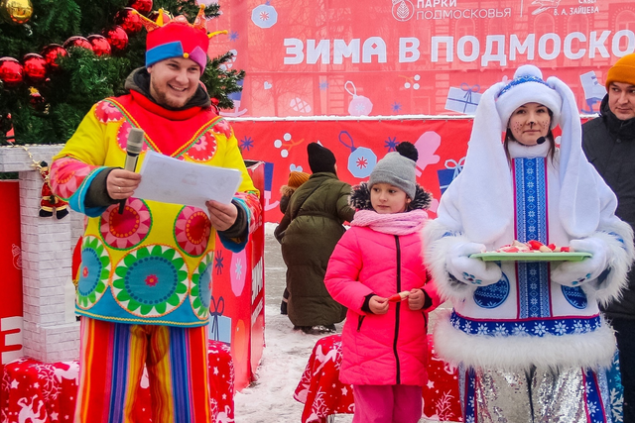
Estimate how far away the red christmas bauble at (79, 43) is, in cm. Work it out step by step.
Endpoints: (63, 43), (91, 44)
Physical size ≈ 14.4 cm
Size in the image = √((91 - 63)² + (44 - 43)²) = 28 px
Focal length ≈ 940 px
Distance from the camera = focal length · physical size / size in the image = 940 · 14.4 / 28 = 483.4 cm
